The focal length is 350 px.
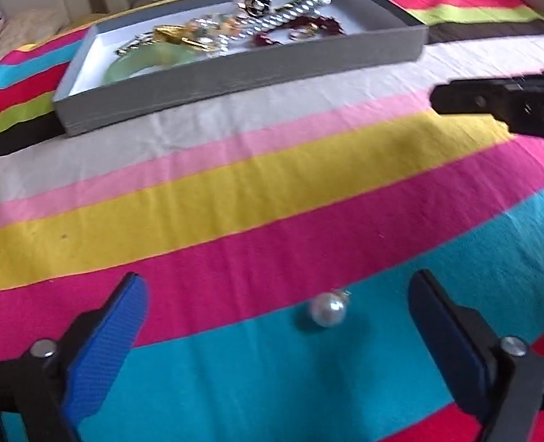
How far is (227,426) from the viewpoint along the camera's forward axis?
114 millimetres

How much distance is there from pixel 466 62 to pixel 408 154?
0.485 ft

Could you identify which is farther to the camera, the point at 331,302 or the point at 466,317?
the point at 331,302

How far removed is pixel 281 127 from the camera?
20.8cm

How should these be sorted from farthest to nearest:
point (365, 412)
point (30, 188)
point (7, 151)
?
point (7, 151)
point (30, 188)
point (365, 412)

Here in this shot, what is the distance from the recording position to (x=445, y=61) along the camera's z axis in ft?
0.81

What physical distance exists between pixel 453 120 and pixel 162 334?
210mm

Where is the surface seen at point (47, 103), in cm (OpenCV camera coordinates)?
(-21.1, -10.4, 26.4)

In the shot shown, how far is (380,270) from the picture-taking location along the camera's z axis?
0.15 m

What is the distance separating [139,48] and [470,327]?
29.3cm

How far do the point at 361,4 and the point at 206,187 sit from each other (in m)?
0.27

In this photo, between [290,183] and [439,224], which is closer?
[439,224]

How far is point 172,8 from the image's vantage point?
31.1cm

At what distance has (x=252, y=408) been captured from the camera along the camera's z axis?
0.387 ft

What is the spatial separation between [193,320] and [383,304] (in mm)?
79

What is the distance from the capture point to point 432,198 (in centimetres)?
16.7

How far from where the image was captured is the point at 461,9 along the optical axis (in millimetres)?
328

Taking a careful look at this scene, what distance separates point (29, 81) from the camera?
0.30m

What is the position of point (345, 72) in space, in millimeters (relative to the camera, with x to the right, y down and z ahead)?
(55, -111, 242)

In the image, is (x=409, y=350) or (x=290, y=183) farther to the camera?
(x=290, y=183)

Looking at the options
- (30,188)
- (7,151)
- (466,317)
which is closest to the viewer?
(466,317)

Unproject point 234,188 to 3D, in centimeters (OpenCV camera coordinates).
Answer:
(-2.0, -1.7, 18.2)
